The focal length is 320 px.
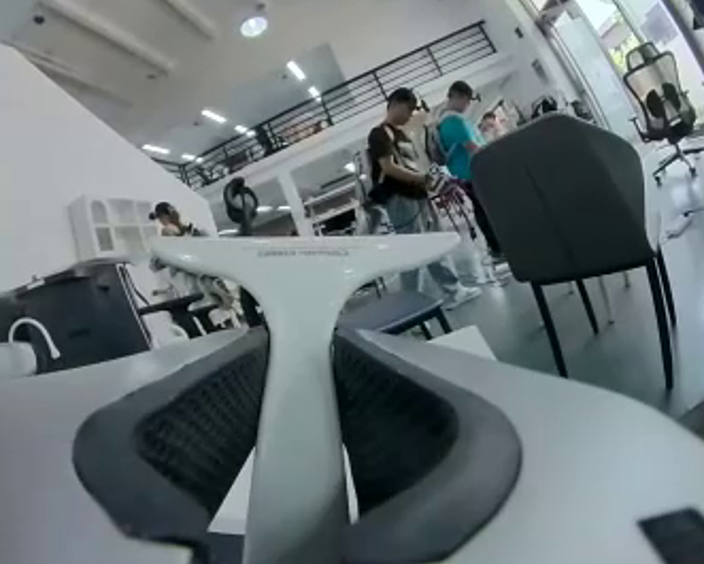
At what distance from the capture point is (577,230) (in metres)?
0.72

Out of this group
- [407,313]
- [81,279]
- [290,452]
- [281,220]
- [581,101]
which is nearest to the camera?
[290,452]

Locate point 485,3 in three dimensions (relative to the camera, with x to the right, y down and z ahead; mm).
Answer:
(2680, -4743, 4212)

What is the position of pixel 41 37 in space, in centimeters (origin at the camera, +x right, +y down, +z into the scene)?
(-534.1, -375.1, 283.3)

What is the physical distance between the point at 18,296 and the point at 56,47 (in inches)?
226.07

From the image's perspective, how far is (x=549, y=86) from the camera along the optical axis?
4.16m

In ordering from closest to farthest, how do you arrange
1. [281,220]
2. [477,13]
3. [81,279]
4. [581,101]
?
[81,279]
[581,101]
[477,13]
[281,220]

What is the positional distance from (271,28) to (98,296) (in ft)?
20.91

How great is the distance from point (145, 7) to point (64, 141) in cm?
383.3

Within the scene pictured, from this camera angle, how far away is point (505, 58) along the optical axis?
465.9cm

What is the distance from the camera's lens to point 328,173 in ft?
21.18

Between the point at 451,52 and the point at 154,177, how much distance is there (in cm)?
568.1

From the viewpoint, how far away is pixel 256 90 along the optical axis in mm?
5719

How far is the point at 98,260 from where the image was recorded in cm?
150.9

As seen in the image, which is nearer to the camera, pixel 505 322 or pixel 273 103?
pixel 505 322

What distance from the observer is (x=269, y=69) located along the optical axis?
209.96 inches

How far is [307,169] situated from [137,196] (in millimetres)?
3603

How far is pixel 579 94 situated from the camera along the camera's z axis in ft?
12.71

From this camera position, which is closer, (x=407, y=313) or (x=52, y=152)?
(x=407, y=313)

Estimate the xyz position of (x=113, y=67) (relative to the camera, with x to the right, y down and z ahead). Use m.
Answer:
(-4.893, -4.089, 4.420)

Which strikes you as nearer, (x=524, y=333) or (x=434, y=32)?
(x=524, y=333)

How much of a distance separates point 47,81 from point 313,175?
198.42 inches

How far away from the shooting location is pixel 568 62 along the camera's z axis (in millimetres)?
3629
